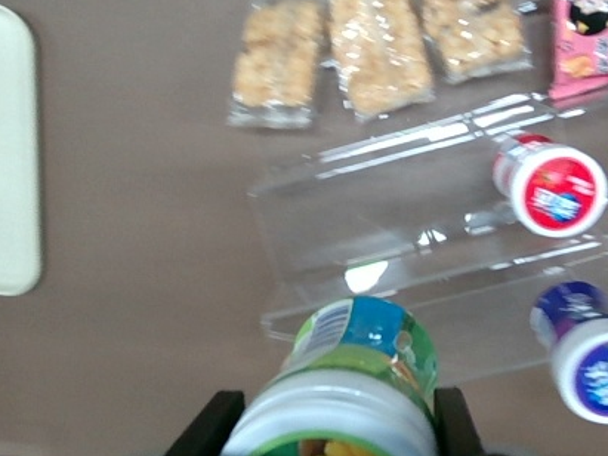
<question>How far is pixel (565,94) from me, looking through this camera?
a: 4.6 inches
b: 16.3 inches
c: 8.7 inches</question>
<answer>b</answer>
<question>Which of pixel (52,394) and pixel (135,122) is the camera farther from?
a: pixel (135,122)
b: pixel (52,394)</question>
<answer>b</answer>
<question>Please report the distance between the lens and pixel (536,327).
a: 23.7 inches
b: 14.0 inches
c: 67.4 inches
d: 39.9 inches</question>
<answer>b</answer>
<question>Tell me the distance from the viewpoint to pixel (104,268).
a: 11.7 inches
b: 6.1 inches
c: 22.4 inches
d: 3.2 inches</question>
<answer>c</answer>
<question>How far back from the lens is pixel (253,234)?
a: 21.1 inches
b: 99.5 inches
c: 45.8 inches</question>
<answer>a</answer>
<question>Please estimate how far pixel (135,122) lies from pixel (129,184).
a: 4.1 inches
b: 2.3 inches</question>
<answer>b</answer>
